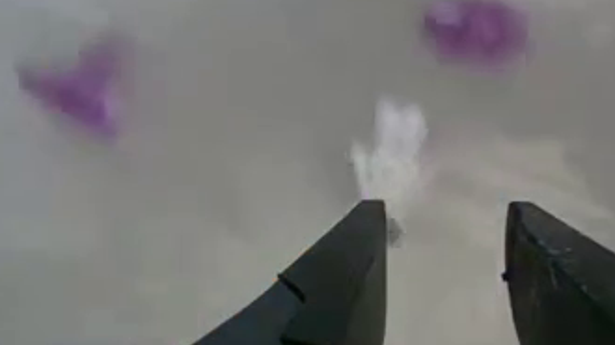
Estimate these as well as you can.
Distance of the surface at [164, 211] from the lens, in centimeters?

15.8 centimeters.

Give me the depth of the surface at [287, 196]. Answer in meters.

0.154 meters.

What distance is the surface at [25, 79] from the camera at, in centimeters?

14.9 centimeters.

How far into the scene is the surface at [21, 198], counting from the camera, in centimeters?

15.9 centimeters.

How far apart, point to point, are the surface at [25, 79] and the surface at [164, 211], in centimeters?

4.4 centimeters.

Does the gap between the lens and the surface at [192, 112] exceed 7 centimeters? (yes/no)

Yes.

